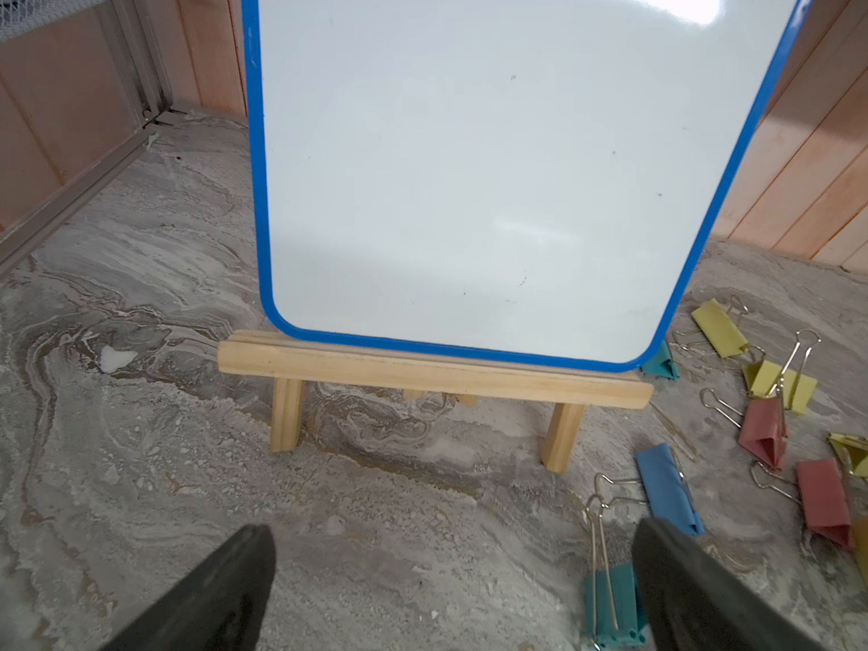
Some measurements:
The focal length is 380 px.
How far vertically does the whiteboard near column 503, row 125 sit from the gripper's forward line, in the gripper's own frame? Up: 8.2cm.
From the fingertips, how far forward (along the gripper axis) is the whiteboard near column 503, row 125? 11.2cm.
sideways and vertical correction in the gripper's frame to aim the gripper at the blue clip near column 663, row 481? Right: 14.2cm / down: 12.3cm.
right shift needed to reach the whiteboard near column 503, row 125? Yes.
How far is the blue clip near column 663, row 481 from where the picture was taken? 26.0cm.
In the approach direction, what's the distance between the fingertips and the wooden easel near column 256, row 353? 9.0cm.
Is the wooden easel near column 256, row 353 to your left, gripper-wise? Yes.
